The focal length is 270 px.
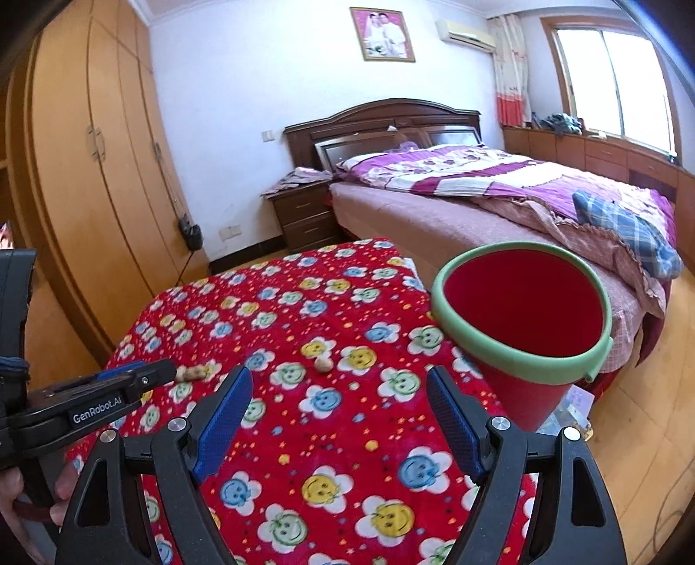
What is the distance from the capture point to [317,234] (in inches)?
74.59

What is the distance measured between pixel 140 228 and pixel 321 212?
1.231 meters

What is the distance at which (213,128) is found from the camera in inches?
61.55

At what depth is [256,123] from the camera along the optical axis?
166.8 cm

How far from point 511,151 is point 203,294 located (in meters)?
3.518

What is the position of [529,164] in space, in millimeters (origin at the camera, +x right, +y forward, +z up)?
(1384, 1438, 976)

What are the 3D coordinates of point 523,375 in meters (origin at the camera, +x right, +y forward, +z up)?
(0.160, 0.190, -0.069)

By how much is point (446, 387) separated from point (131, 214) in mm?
1223

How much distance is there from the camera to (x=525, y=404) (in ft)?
0.744

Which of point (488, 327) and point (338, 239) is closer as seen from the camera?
point (488, 327)

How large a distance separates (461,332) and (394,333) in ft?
0.243

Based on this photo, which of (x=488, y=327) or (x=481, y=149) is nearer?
(x=488, y=327)

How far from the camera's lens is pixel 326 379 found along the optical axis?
25.4 cm

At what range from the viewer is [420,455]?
0.543ft

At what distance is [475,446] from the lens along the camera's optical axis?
0.064 meters

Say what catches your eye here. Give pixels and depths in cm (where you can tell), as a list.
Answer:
- dark nightstand [304, 214]: 180.7 cm
- wooden wardrobe [87, 174]
- small shell [323, 364]: 26.1 cm
- bed [478, 207]: 89.0 cm

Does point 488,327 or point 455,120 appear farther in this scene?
point 455,120

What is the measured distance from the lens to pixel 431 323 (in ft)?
0.898
